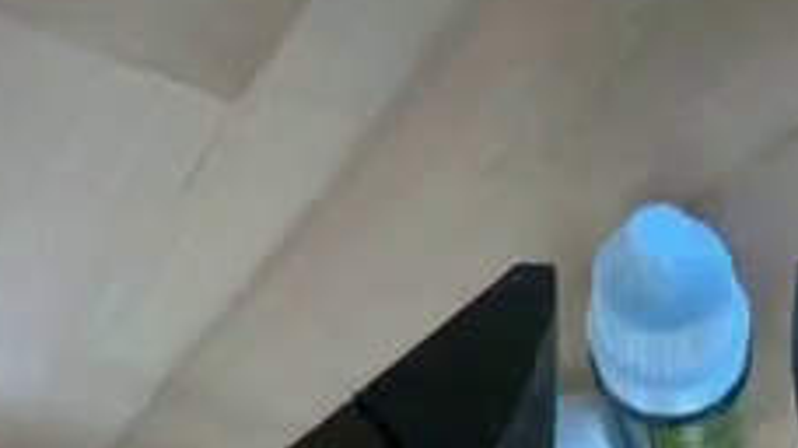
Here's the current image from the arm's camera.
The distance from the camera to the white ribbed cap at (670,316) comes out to 11 cm.
